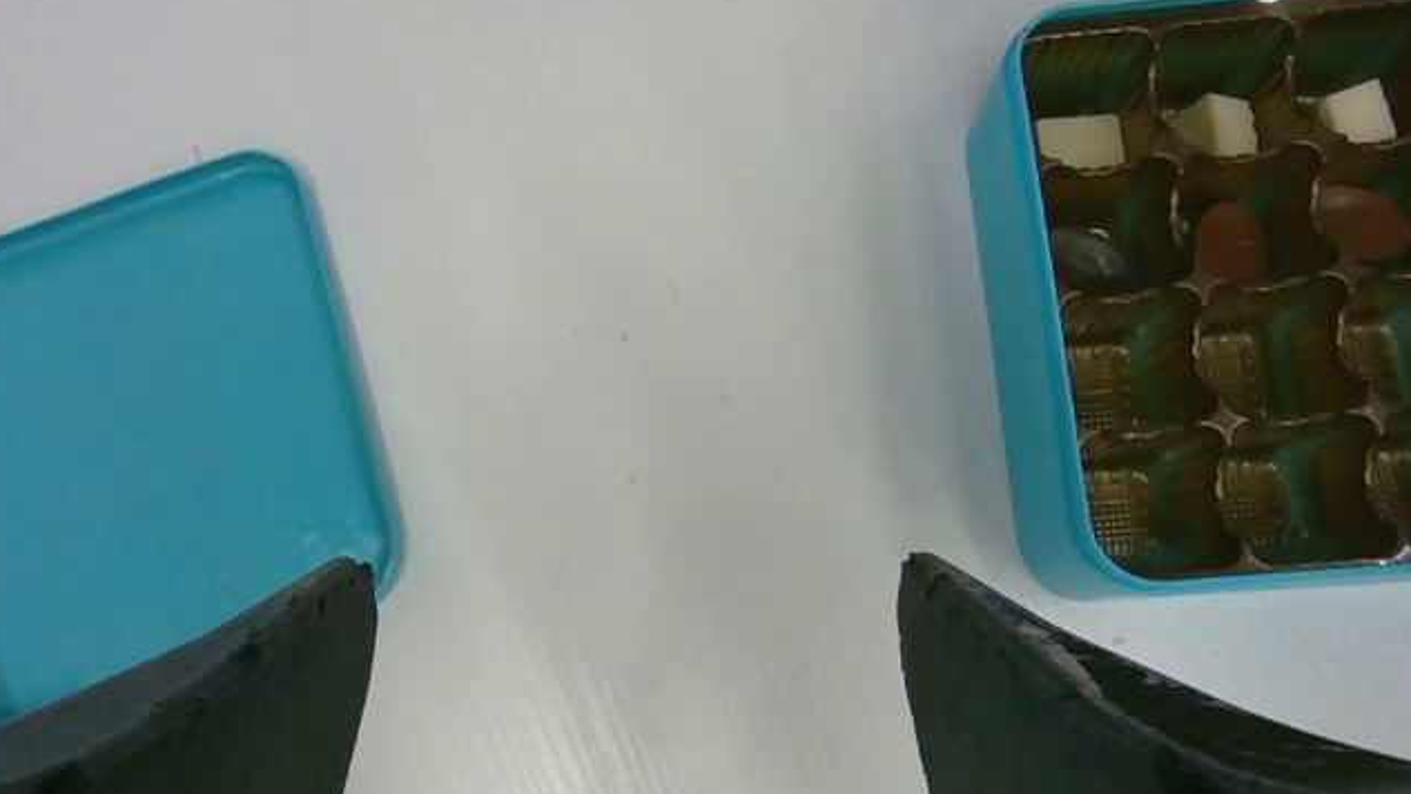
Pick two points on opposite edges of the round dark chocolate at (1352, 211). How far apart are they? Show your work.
Real size: about 3.1 cm
Edges: (1322, 185), (1399, 253)
Apparent size = sqrt((1399 - 1322)^2 + (253 - 185)^2) = 103 px
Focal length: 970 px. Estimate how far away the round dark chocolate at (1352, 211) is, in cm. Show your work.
Distance = focal length * real size / apparent size = 970 * 3.1 / 103 = 29.2 cm
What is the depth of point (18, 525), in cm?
36.3
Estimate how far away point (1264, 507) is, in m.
0.286
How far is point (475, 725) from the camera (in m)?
0.332
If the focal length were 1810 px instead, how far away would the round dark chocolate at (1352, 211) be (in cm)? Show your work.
Distance = focal length * real size / apparent size = 1810 * 3.1 / 103 = 54.5 cm
